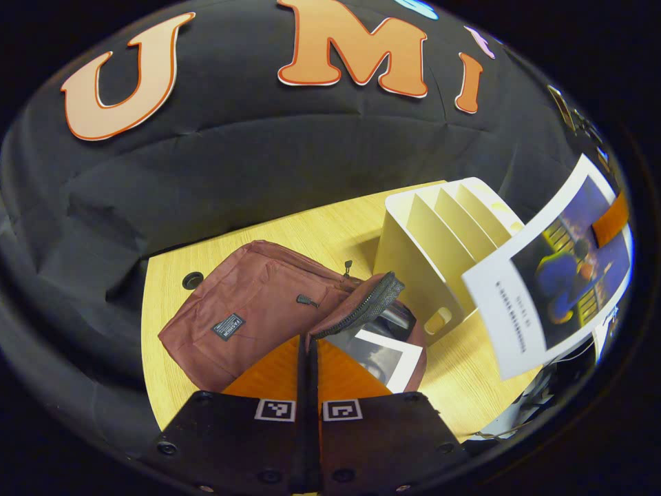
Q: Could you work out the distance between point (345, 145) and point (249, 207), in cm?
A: They're about 27.8cm apart.
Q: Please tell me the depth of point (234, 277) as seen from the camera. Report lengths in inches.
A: Roughly 13.6in.
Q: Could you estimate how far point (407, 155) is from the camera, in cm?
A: I'd estimate 57.0cm.
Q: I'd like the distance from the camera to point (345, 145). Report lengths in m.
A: Approximately 0.455m.
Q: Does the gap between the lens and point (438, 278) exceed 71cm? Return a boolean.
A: False
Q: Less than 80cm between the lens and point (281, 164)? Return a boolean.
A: True
